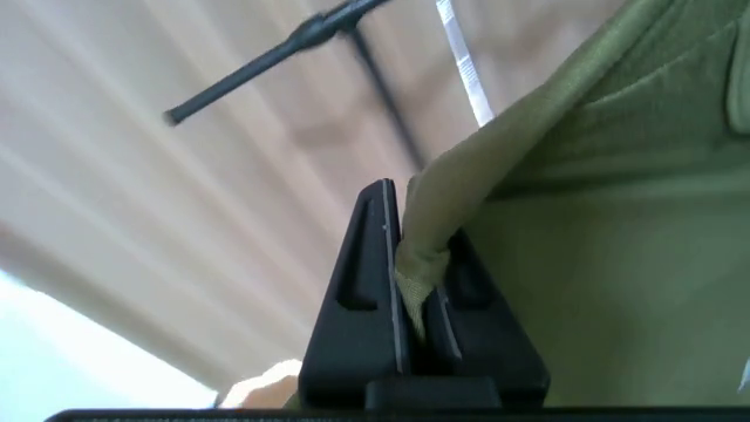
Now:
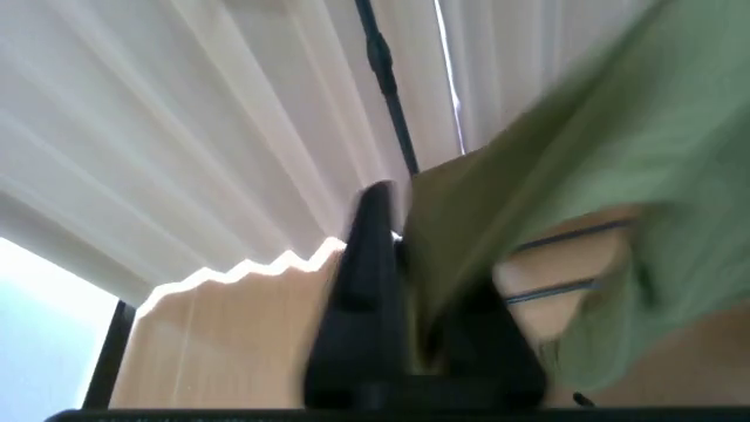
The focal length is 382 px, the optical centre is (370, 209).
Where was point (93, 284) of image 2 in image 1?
[185, 379]
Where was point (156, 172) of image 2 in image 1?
[241, 282]
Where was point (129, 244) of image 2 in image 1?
[216, 344]
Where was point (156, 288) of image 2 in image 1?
[240, 383]
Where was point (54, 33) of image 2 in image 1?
[168, 184]
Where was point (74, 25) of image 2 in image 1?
[183, 176]
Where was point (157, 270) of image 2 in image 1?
[240, 366]
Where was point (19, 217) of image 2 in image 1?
[132, 323]
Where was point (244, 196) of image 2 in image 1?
[316, 298]
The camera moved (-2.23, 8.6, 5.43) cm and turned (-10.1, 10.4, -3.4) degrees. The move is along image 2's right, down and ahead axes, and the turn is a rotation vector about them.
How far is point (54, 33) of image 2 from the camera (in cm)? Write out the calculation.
In image 1: (168, 184)
Lens distortion: small
Corrected for the turn = (168, 184) rotated by (10.1, -10.4, 3.4) degrees = (64, 91)
Disparity in y = 91 - 33 = 58 px
Pixels from centre = 91 - 209 = -118 px
Depth = (focal length * move down - pixels from centre * move ahead) / disparity = (382 * 8.6 - (-118) * 5.43) / 58 = (3285.2 - (-640.74)) / 58 = 3925.94 / 58 = 67.7 cm
